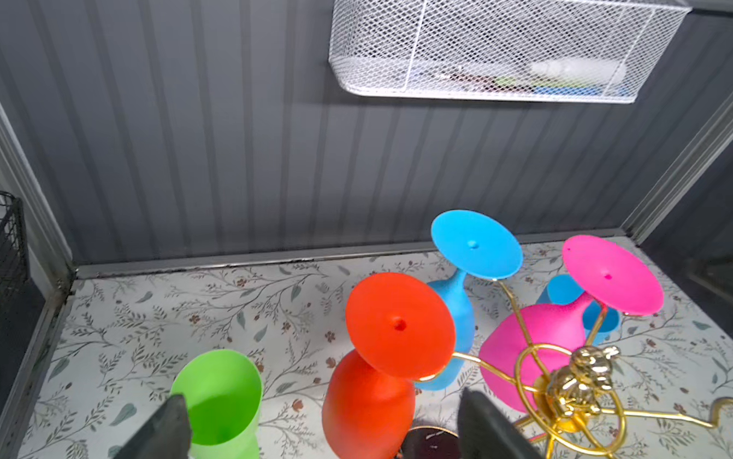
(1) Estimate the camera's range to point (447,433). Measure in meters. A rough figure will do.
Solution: 0.51 m.
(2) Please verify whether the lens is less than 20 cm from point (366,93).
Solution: No.
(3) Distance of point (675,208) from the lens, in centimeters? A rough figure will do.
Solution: 87 cm.
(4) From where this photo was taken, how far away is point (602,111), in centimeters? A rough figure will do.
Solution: 69 cm.
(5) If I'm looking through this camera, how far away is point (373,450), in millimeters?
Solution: 323 mm.
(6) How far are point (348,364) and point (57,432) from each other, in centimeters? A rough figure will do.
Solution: 40 cm.
